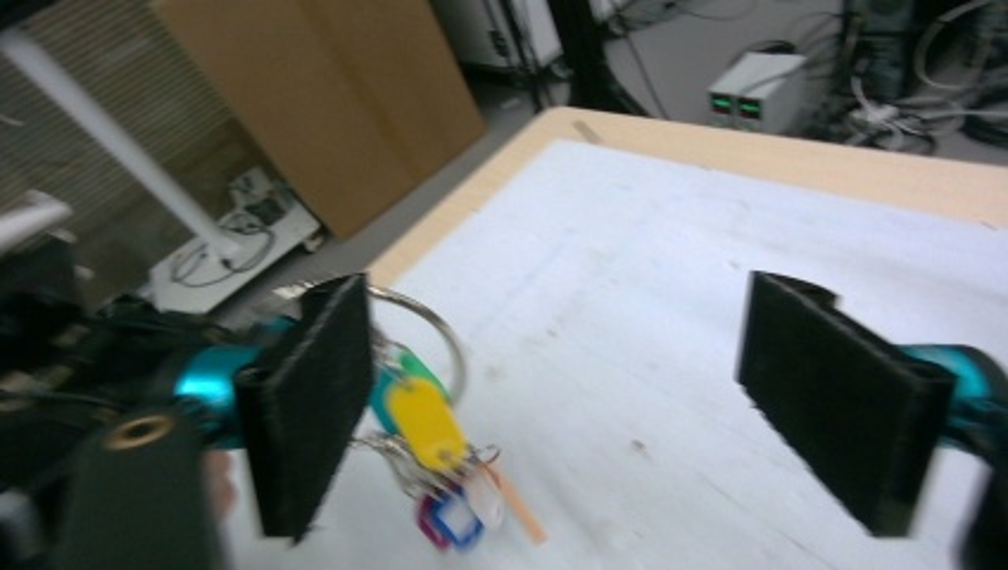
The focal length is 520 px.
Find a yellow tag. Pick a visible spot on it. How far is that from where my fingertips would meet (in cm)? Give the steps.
Where the fingertips would meet: pixel (544, 314), depth: about 11.2 cm
Yellow tag: pixel (417, 407), depth: about 20.8 cm
Forward = object depth - fingertip depth = 20.8 - 11.2 = 9.6 cm
Right of the fingertips: about -4.4 cm
Down from the fingertips: about 4.3 cm
Distance = sqrt(forward^2 + right^2 + down^2) = sqrt(9.6^2 + (-4.4)^2 + 4.3^2) = 11.4 cm
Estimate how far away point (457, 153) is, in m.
2.131
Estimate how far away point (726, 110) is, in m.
1.462
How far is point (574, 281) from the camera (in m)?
0.432
